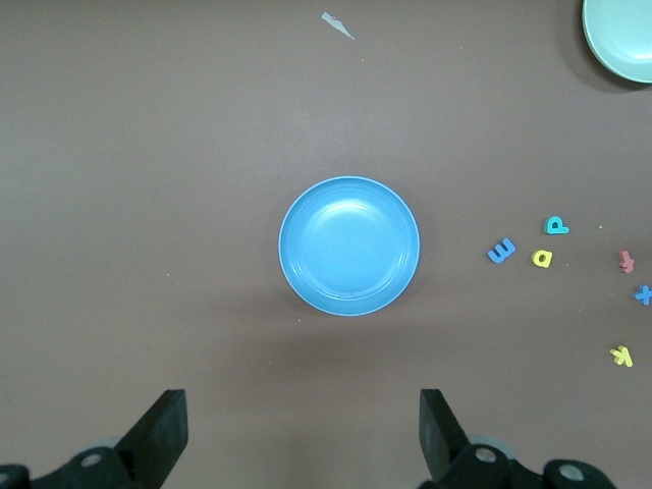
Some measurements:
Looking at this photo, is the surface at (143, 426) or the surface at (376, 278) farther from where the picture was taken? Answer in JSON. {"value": "surface at (376, 278)"}
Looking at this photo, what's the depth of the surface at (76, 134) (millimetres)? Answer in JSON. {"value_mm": 555}
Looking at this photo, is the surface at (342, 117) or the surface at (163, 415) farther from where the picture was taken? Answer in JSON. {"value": "surface at (342, 117)"}
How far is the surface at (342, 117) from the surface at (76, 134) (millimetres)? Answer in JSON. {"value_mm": 378}
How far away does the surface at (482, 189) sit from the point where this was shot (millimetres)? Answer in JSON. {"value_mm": 566}
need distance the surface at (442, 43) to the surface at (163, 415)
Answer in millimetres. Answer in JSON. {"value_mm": 572}
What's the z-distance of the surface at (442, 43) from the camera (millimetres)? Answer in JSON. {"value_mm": 540}
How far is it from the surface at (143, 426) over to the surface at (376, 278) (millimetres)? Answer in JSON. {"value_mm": 470}
